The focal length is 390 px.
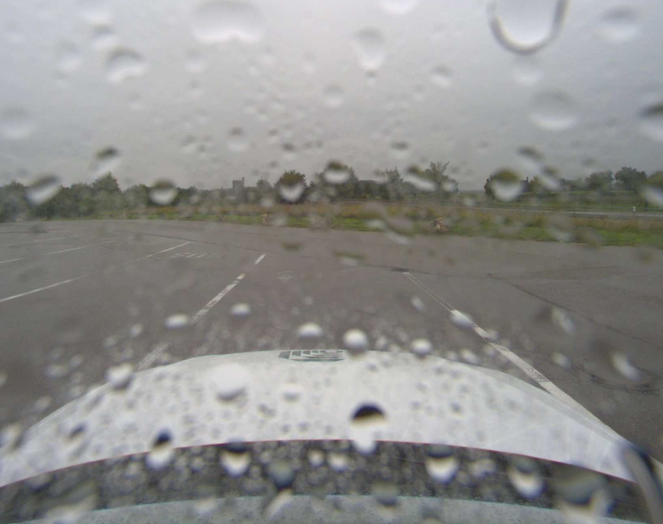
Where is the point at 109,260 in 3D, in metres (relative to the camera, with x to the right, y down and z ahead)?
(-6.31, -0.04, 10.85)

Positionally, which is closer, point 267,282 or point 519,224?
point 267,282

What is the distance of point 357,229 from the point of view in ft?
59.9

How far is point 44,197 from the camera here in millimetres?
63584

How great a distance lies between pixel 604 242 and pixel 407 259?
243 inches

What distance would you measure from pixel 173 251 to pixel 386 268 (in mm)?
7238

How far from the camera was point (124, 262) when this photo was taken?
1067 centimetres

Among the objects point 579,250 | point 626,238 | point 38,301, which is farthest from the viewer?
point 626,238

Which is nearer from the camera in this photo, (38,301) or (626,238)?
(38,301)

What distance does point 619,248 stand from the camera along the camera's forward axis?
10.9 m

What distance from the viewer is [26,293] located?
676cm

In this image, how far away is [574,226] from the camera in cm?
1498

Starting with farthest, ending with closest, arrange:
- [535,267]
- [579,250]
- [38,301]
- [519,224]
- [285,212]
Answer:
[285,212] → [519,224] → [579,250] → [535,267] → [38,301]

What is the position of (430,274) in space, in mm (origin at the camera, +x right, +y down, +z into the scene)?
(2025, 229, 8417)

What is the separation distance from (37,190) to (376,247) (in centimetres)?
7335

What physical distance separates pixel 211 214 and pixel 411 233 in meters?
21.3

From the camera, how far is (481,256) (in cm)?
1036

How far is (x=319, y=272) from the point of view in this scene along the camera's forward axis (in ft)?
28.5

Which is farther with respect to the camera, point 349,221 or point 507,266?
point 349,221

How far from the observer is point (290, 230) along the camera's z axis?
19.5 meters

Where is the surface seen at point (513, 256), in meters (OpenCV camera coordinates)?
(4.47, -0.18, 10.12)

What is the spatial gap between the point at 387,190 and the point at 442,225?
64.8 m

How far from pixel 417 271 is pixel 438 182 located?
59.0 meters
